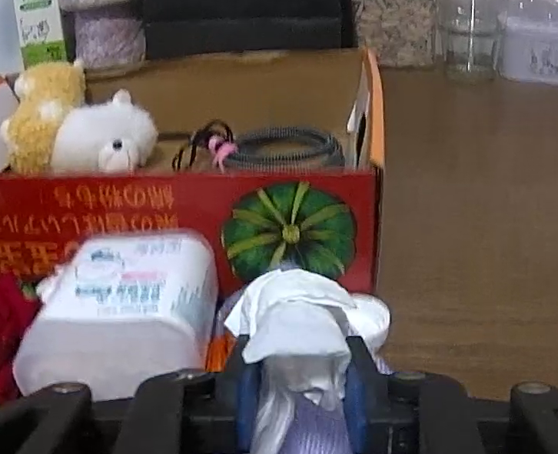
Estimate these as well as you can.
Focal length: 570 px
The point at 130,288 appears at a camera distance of 0.211m.
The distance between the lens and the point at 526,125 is 0.473m.
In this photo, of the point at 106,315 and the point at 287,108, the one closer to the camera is the point at 106,315.
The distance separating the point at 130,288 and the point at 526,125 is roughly 0.398m.
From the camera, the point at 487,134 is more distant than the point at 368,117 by 0.134m.
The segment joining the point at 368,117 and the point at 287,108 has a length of 0.145m.
